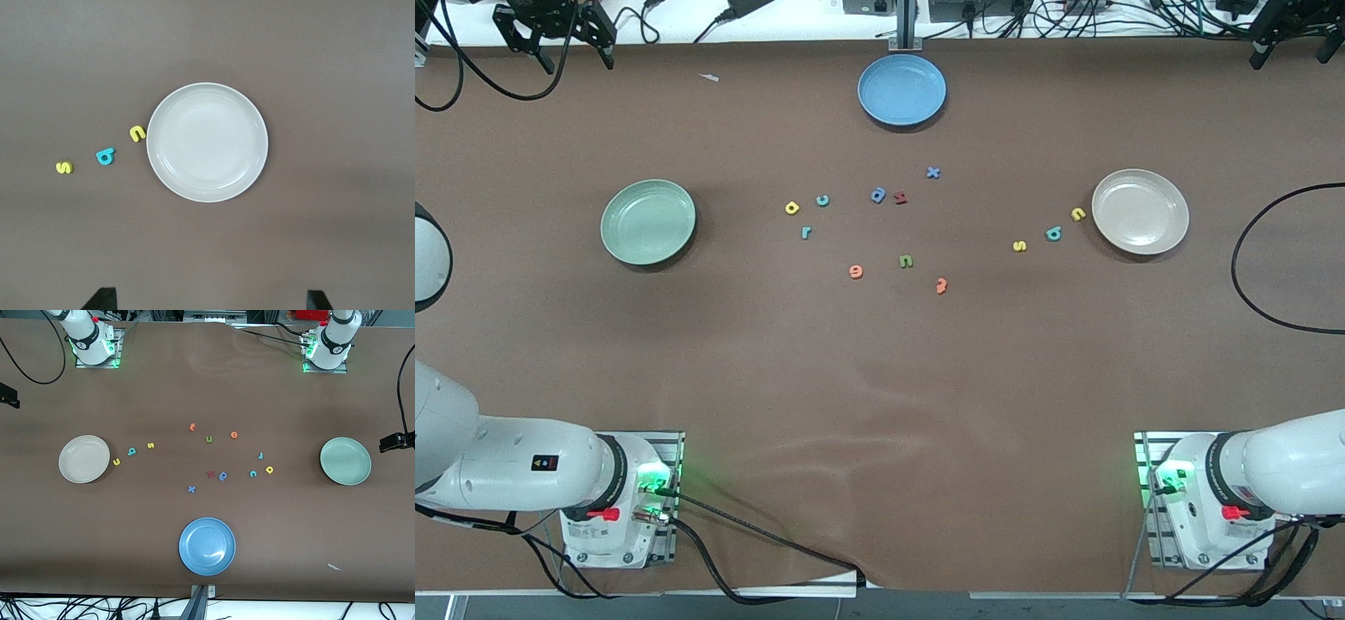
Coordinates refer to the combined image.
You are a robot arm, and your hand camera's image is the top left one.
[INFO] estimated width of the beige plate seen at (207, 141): 202mm
